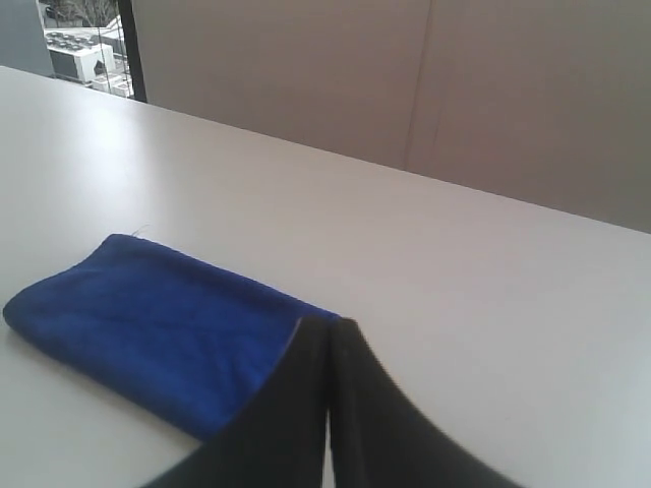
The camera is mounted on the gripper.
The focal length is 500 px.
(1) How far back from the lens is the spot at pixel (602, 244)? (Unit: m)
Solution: 0.653
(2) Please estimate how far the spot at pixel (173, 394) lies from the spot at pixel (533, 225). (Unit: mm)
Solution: 505
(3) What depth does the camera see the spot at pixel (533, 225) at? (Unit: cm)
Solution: 68.5
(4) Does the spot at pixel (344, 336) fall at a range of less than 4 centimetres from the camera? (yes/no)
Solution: No.
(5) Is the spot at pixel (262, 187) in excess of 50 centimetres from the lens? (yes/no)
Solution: Yes.
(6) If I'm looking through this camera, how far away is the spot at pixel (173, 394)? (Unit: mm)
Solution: 432
